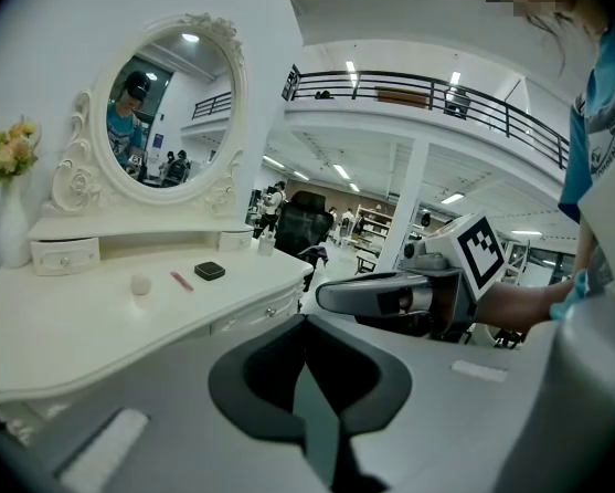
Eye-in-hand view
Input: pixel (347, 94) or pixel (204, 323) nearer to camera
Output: Pixel (204, 323), by the look of it.
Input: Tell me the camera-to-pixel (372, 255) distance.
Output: It's about 3.492m away.
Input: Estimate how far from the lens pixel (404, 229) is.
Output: Close to 2.092m.
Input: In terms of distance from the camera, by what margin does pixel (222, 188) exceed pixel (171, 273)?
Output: By about 0.271m.
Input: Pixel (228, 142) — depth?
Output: Pixel (228, 142) sits about 0.572m away.
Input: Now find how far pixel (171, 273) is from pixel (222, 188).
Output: Around 0.417m, point to point.
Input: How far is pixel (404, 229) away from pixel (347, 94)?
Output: About 2.519m apart.
